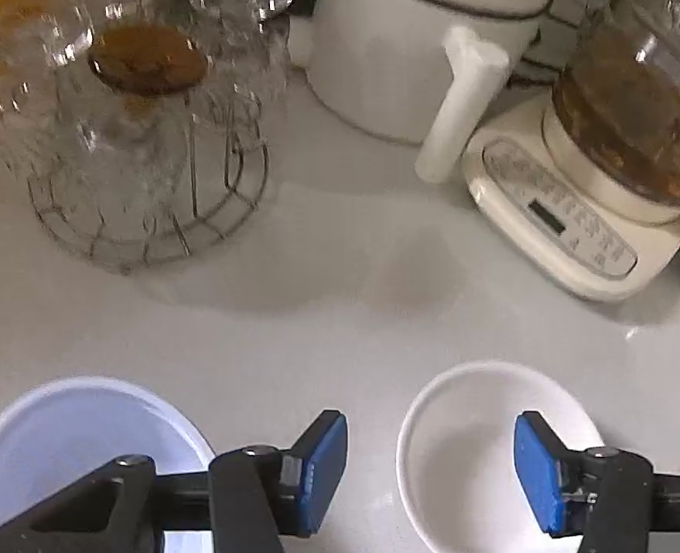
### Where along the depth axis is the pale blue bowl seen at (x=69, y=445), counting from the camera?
26 centimeters

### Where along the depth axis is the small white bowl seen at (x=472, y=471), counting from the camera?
31 centimeters

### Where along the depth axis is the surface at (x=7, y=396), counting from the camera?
28 centimeters

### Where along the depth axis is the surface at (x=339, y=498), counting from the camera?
29 centimeters

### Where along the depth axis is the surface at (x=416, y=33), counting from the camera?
36 centimeters

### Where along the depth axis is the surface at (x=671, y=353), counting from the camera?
39 centimeters

